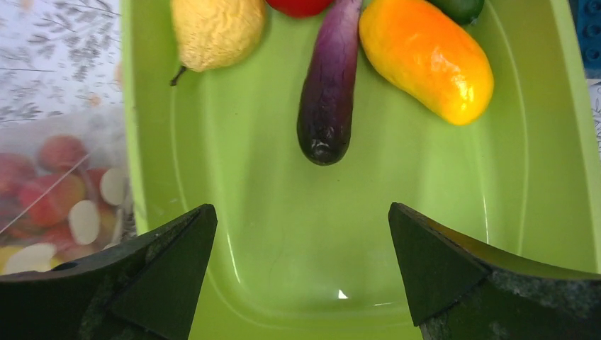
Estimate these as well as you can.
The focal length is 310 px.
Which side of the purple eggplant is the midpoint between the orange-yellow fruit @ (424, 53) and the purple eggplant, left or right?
Right.
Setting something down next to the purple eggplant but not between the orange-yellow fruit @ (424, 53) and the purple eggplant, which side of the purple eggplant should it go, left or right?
Left.
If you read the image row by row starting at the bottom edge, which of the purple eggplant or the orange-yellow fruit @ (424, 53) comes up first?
The purple eggplant.
